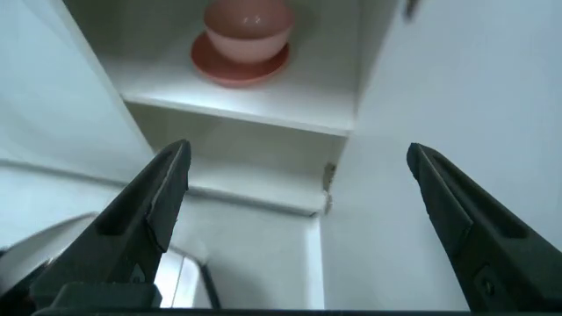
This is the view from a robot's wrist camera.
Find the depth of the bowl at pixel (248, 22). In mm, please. 502
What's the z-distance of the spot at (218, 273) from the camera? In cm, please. 70.1
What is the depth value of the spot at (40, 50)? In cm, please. 34.4
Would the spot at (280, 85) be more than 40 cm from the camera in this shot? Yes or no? Yes.
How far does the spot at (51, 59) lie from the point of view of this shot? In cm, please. 35.4
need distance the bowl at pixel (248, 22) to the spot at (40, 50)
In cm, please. 30.3
